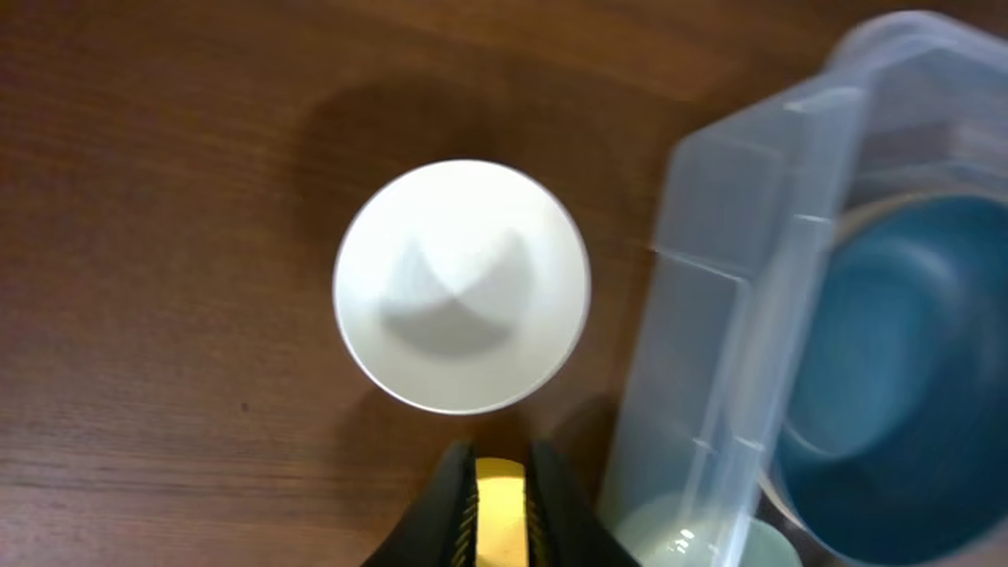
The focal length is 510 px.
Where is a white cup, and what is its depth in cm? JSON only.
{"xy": [463, 277], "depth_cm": 28.6}
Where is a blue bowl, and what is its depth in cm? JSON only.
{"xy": [890, 462], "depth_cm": 31.6}
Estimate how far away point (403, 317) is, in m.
0.282
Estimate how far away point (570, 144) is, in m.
0.289
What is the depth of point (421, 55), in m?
0.267
